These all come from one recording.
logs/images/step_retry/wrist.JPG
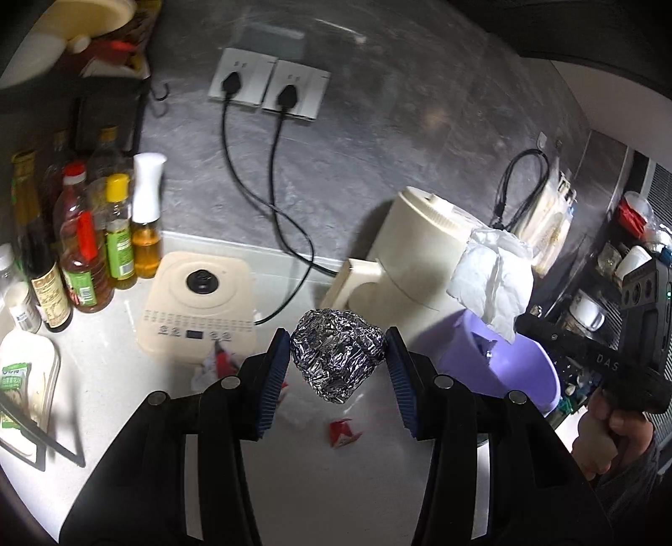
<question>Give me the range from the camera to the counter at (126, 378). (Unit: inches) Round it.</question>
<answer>9 inches</answer>
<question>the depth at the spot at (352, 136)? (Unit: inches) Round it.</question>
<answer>16 inches</answer>
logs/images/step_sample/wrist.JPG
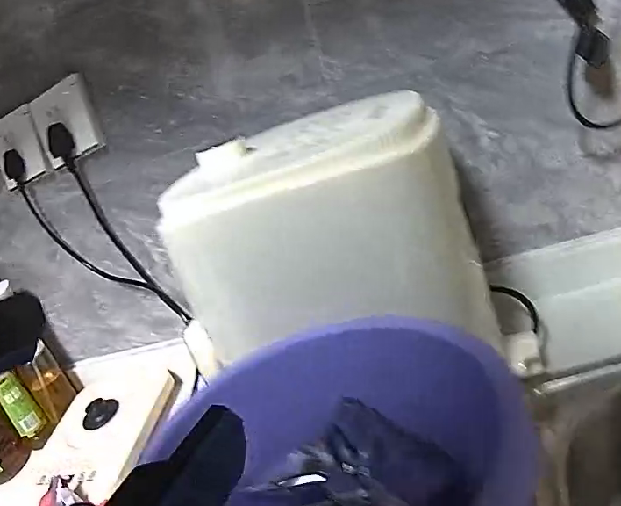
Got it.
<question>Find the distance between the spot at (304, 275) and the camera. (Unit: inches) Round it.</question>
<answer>12 inches</answer>
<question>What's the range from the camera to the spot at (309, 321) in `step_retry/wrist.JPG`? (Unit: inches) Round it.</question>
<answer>5 inches</answer>
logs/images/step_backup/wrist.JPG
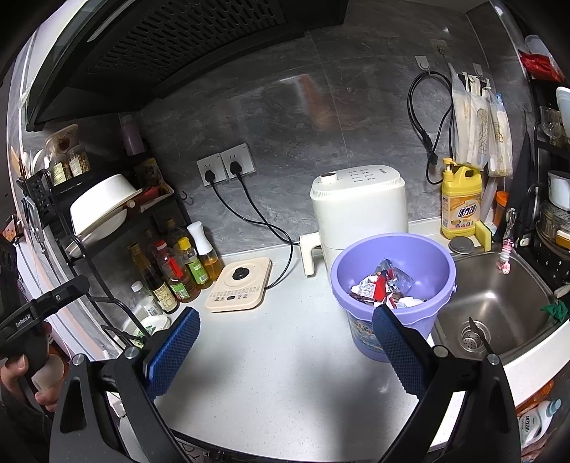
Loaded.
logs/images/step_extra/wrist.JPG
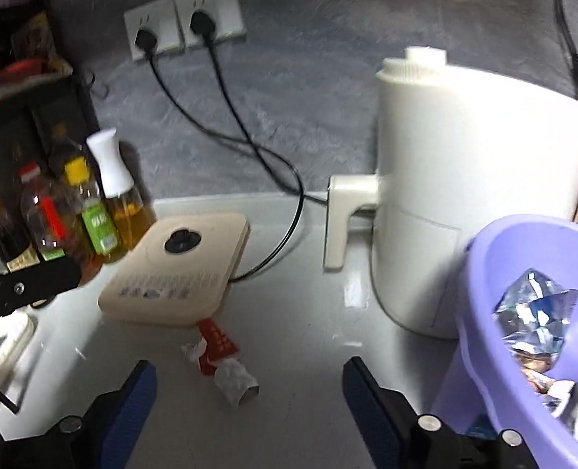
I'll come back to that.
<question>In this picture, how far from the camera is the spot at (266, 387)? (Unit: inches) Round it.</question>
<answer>11 inches</answer>
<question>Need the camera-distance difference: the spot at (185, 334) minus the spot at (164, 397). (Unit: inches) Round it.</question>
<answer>3 inches</answer>
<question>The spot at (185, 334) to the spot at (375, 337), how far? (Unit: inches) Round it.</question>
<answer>8 inches</answer>
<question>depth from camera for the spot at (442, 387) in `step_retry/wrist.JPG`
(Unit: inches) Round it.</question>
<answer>3 inches</answer>
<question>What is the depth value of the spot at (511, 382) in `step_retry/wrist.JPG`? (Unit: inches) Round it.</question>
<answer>13 inches</answer>
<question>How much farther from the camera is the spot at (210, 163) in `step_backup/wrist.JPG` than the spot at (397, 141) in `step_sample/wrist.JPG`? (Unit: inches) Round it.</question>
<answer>12 inches</answer>
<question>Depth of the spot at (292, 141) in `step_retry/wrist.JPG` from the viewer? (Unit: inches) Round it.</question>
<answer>15 inches</answer>
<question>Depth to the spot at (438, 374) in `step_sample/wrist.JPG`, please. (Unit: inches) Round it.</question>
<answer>11 inches</answer>
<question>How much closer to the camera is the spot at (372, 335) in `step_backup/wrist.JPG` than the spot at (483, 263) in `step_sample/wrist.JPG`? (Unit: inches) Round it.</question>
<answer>10 inches</answer>
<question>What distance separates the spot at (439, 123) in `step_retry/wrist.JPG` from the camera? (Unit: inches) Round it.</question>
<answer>16 inches</answer>
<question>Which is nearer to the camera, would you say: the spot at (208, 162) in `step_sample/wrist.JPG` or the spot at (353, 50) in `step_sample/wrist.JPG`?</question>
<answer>the spot at (208, 162) in `step_sample/wrist.JPG`</answer>
